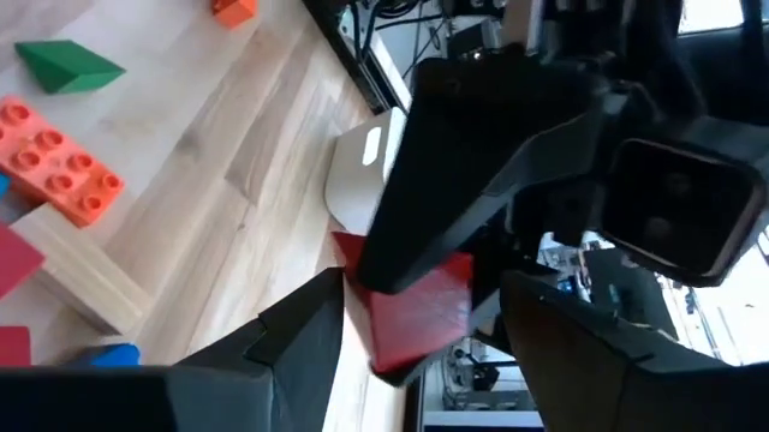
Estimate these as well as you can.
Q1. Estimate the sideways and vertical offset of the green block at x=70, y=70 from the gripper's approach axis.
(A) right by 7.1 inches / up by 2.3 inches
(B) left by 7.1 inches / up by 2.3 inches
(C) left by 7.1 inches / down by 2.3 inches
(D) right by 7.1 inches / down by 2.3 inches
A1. (B) left by 7.1 inches / up by 2.3 inches

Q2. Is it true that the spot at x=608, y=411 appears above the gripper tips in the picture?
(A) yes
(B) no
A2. (B) no

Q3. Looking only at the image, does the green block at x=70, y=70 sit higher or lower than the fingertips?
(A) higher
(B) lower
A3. (A) higher

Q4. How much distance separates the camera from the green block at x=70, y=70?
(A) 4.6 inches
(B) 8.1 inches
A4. (B) 8.1 inches

